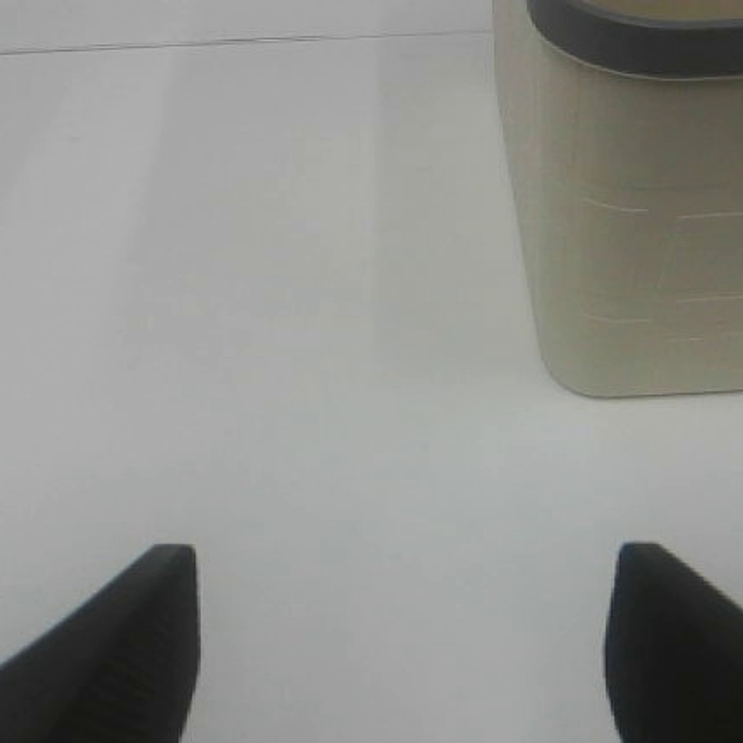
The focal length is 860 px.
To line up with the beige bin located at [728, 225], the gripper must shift right.
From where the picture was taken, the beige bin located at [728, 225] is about 351 millimeters away.
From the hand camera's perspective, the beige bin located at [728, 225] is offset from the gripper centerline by 7 millimeters up.
